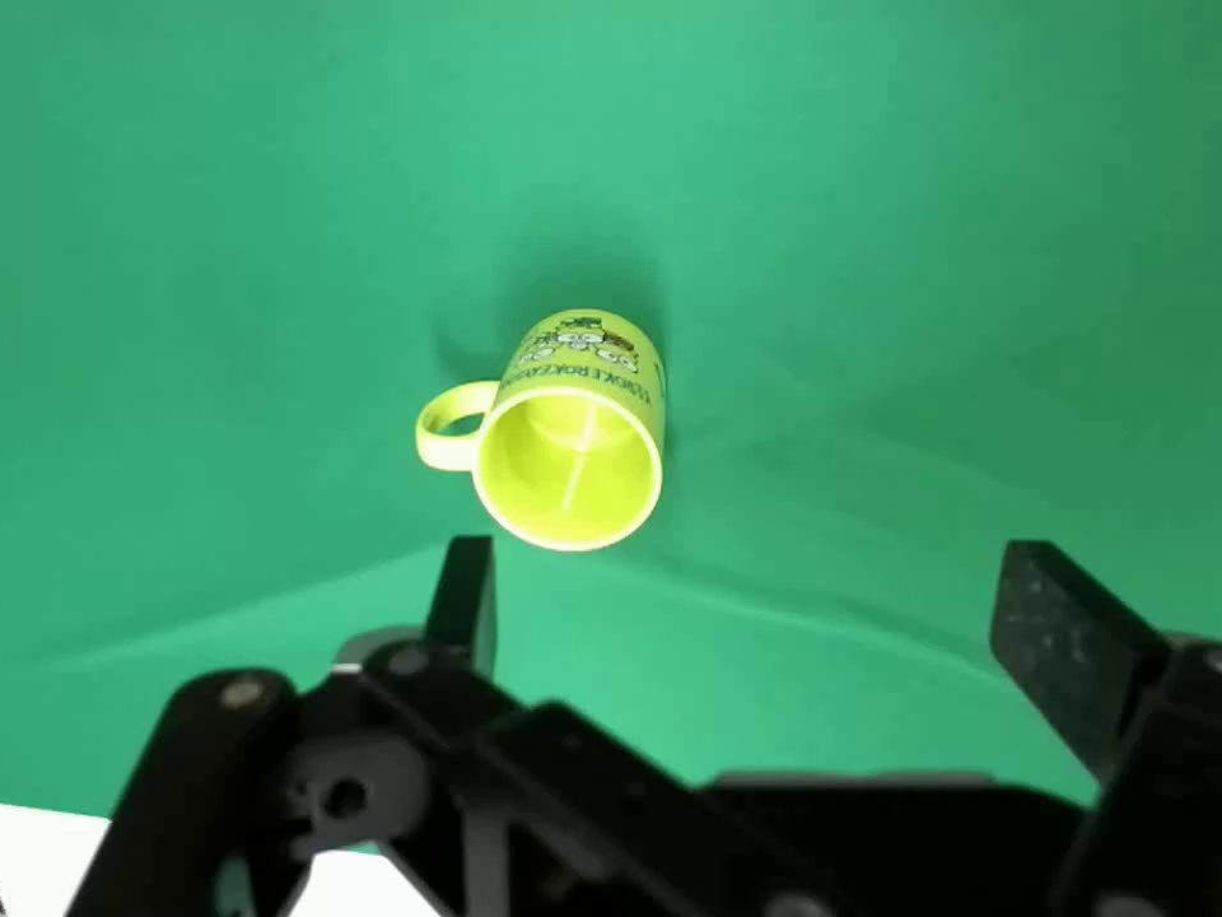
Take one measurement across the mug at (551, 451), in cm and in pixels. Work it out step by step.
Actual size ~ 11.1 cm
Edge pixels: (482, 503), (662, 370)
Apparent size = sqrt((662 - 482)**2 + (503 - 370)**2) = 224 px
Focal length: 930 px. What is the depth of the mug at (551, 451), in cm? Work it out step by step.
Depth = focal length * actual size / apparent size = 930 * 11.1 / 224 = 46.1 cm
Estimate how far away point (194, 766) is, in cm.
9.4
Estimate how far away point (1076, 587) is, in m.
0.14
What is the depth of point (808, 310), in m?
0.47
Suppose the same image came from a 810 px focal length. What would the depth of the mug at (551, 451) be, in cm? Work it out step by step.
Depth = focal length * actual size / apparent size = 810 * 11.1 / 224 = 40.1 cm
